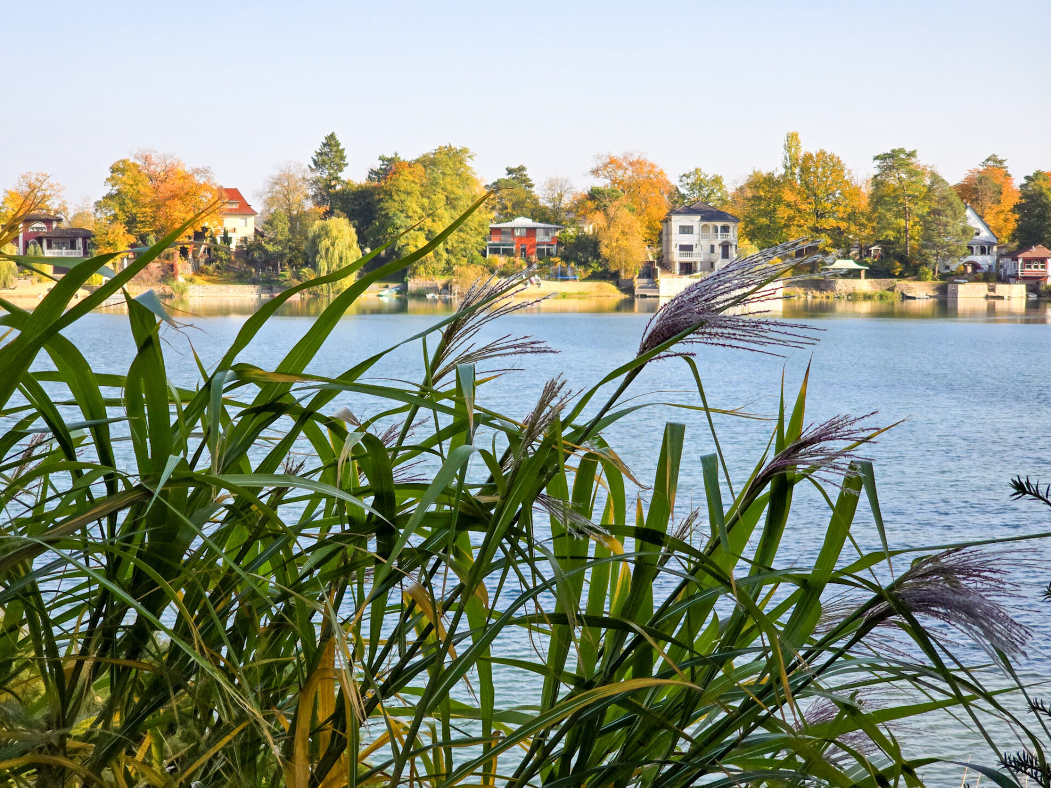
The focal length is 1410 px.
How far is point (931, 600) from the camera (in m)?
1.880
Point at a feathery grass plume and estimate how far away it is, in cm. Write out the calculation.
Location: (726, 297)
Endpoints: (640, 343), (823, 258)
Size in pixels = √((823 - 640)² + (343 - 258)²) = 202 px
Actual size ≈ 27.0 cm
Depth = focal length × actual size / size in pixels = 1410 × 27.0 / 202 = 188.5 cm
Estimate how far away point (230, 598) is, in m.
1.899
